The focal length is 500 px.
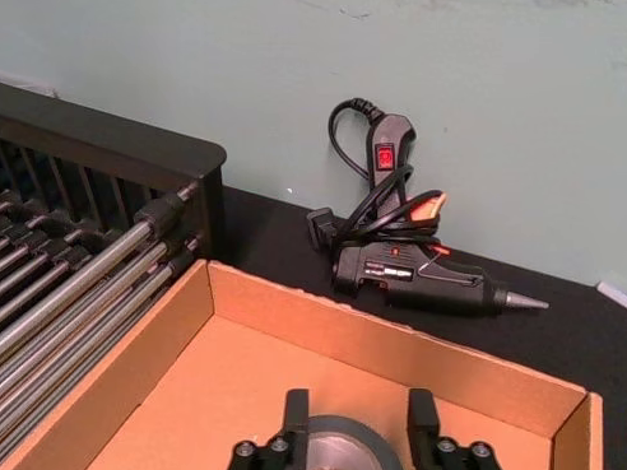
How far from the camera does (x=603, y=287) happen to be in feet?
1.00

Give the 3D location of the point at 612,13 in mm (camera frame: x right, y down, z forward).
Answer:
(136, -101, 224)

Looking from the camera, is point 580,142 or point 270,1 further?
point 270,1

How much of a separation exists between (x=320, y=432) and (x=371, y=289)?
118 millimetres

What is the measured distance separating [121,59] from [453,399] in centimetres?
32.2

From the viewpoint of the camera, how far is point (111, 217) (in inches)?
12.21

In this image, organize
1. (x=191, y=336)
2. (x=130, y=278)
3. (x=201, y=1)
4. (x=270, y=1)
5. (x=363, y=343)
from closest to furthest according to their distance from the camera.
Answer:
1. (x=130, y=278)
2. (x=363, y=343)
3. (x=191, y=336)
4. (x=270, y=1)
5. (x=201, y=1)

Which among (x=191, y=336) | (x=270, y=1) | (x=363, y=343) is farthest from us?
(x=270, y=1)

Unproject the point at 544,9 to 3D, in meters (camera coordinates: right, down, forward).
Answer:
(0.110, -0.107, 0.236)

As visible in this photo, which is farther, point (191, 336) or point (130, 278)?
point (191, 336)

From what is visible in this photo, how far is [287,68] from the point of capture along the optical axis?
1.042 ft

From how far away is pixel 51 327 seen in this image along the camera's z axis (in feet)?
0.65

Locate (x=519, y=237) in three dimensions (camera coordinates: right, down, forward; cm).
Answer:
(13.1, 0.2, 31.2)

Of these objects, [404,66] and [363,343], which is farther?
[404,66]

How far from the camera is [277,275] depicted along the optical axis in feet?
1.05

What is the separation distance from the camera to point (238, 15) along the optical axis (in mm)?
312

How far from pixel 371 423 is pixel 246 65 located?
0.23m

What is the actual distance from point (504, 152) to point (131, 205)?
0.21 m

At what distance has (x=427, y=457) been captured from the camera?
6.14 inches

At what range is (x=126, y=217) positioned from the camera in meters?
0.29

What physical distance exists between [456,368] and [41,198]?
0.27 m

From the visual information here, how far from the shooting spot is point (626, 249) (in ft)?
0.94

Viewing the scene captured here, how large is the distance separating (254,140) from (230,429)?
20.5cm
